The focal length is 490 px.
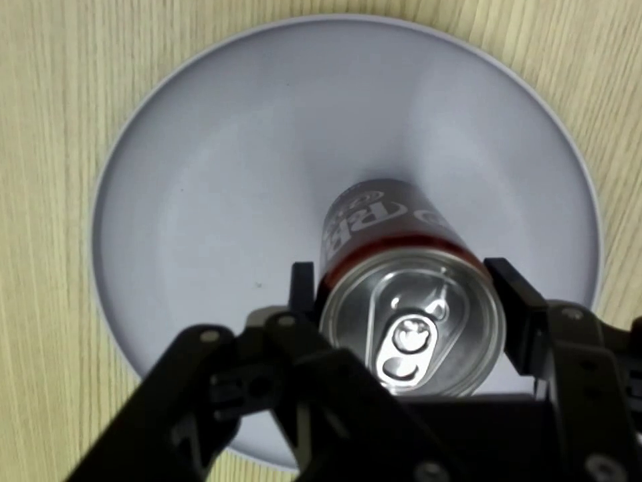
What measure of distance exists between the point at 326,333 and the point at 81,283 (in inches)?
7.94

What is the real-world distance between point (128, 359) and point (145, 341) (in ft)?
0.046

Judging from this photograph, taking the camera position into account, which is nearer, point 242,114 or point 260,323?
point 260,323

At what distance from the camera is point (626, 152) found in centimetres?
24.1

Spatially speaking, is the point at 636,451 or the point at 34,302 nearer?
the point at 636,451

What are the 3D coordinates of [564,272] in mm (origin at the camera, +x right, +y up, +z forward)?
(126, -16, 257)

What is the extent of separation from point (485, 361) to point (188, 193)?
17.3 centimetres

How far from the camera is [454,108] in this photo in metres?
0.234

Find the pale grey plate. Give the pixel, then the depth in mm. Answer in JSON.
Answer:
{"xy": [226, 167], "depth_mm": 251}

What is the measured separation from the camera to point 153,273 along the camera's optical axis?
0.273 m

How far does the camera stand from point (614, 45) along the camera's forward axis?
0.736ft

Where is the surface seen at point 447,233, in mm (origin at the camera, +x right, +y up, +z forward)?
(39, 2, 153)

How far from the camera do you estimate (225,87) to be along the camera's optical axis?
0.233 metres

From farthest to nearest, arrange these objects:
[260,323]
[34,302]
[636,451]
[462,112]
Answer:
1. [34,302]
2. [462,112]
3. [260,323]
4. [636,451]

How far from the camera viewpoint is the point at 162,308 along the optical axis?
0.281 meters

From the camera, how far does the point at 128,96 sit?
0.243m

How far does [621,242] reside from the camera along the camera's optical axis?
0.846 ft

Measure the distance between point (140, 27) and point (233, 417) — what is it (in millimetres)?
193
